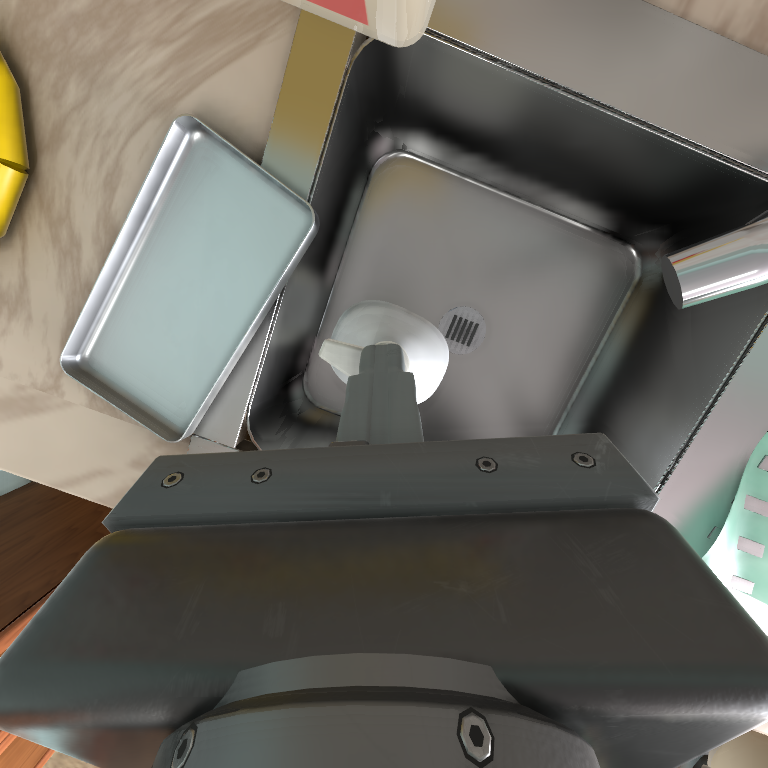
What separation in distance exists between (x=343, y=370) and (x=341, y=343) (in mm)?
15

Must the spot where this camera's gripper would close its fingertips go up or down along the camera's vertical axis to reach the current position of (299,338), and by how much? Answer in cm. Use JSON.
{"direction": "up", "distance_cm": 3.6}

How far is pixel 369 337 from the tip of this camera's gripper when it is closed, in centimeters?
7.7

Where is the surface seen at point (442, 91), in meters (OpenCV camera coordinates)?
(0.046, -0.228, 0.249)

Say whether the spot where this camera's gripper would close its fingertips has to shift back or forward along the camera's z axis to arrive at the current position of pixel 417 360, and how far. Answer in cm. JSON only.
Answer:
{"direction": "forward", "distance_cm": 7.6}

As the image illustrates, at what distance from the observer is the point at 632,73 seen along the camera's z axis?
0.204 metres

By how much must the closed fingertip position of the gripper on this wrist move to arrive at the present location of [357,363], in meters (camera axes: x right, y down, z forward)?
(-0.014, 0.000, 0.010)

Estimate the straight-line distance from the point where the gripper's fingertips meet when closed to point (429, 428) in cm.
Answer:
28.1

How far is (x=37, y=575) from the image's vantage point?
2.787ft

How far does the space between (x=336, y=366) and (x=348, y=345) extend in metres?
0.013

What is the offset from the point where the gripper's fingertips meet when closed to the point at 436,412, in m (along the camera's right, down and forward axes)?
(0.070, 0.049, 0.260)

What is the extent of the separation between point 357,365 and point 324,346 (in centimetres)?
2.1

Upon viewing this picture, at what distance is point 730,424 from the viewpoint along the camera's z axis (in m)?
0.250

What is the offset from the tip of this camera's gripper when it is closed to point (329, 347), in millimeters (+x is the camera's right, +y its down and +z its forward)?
(-29, -8, 9)

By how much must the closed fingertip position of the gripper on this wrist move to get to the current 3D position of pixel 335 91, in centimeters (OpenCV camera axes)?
(-3.2, -18.3, 4.9)

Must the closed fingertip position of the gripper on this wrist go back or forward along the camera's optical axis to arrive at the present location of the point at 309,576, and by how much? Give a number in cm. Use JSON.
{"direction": "back", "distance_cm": 11.2}

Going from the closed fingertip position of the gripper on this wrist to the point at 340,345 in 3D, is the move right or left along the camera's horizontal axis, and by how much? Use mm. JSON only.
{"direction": "left", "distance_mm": 23}

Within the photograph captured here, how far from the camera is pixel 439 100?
26.0cm

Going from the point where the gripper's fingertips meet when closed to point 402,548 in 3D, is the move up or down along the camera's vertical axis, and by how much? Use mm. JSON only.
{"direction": "down", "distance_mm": 40}

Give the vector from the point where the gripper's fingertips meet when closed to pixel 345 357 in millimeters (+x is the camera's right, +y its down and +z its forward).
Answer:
(-20, -3, 10)
